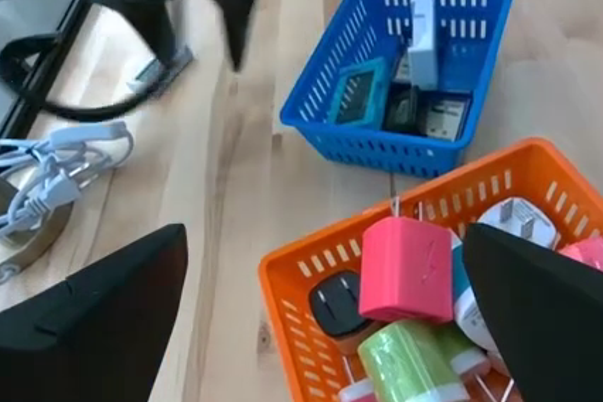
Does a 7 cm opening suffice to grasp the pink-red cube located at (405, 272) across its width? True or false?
true
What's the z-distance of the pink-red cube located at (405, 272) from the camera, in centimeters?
about 18.4 cm
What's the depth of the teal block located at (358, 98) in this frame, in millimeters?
about 305 mm
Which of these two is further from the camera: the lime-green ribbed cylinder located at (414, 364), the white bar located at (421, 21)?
the white bar
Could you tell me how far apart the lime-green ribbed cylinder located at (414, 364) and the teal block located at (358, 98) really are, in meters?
about 0.178 m
